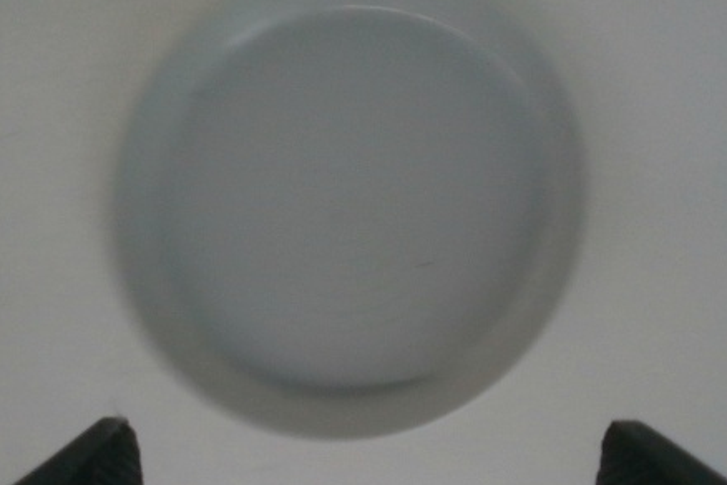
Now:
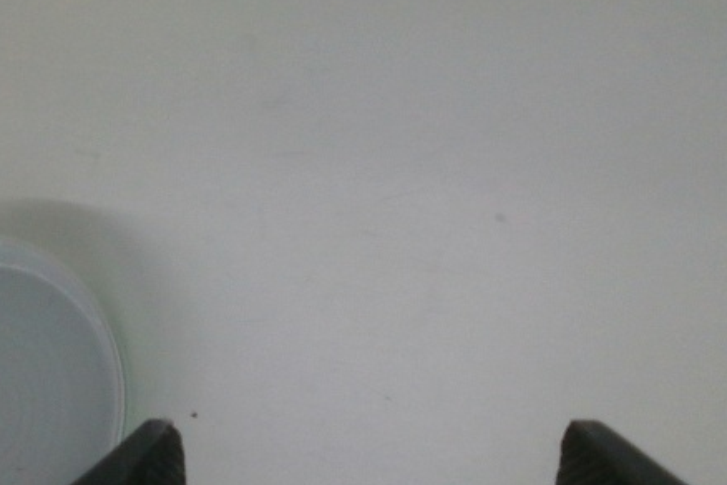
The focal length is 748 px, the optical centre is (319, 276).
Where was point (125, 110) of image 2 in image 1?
out of view
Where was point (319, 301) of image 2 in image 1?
[50, 103]
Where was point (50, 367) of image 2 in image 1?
out of view
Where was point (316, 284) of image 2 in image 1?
[41, 86]
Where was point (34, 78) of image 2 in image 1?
out of view
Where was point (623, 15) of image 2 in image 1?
out of view
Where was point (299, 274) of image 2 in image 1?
[19, 80]
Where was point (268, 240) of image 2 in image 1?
out of view
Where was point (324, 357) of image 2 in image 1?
[71, 164]
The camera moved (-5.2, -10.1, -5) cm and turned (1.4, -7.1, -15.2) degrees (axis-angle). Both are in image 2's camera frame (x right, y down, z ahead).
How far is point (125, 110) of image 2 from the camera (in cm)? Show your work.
Match in image 1: out of view, so can't triangulate
Depth ≈ 42.2 cm
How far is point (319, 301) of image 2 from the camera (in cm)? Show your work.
Match in image 1: (50, 103)
Lens distortion: small
With the camera's turn undone = (50, 103) rotated by (-1.4, 7.1, 15.2) degrees = (201, 77)
Disparity in y = 77 − 301 = -224 px
Pixels from centre = 77 − 276 = -199 px
Depth = (focal length × move down − pixels from centre × move ahead) / disparity = (748 × (-10.1) − (-199) × (-5)) / (-224) = (-7554.8 − 995) / (-224) = -8549.8 / (-224) = 38.2 cm
